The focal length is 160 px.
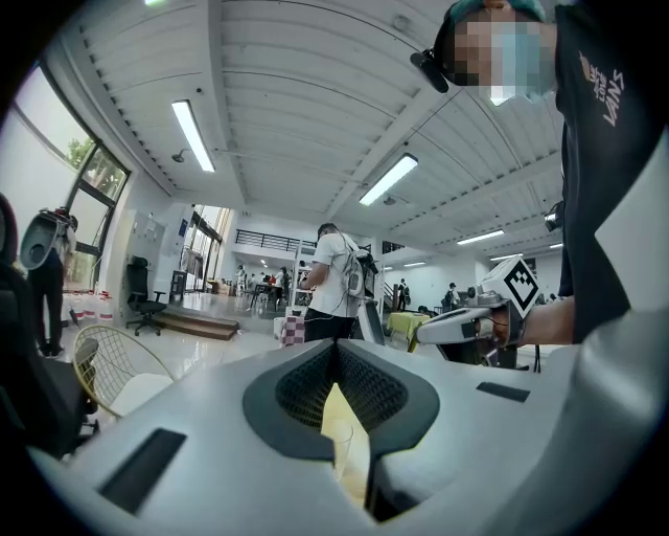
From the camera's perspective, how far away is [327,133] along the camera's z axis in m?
1.717

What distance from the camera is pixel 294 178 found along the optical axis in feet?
8.805

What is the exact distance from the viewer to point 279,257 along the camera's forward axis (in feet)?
16.952

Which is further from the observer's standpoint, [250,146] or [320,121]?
[250,146]

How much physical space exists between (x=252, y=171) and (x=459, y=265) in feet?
20.739

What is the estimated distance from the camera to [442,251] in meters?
4.679

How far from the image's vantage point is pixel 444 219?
11.185ft

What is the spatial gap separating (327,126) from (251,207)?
2.691m

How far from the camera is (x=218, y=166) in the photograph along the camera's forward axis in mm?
2203

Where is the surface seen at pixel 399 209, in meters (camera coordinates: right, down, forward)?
(1.481, -1.296, 3.422)

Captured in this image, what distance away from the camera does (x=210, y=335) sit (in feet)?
7.232

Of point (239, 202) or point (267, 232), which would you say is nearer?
point (239, 202)

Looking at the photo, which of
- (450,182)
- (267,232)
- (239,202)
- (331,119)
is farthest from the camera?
(267,232)

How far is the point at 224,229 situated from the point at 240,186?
3406mm

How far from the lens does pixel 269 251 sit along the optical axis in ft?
16.785

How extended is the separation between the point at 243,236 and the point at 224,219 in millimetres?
1274

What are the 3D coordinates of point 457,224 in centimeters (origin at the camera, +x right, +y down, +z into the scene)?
(323.7, -109.6, 355.1)
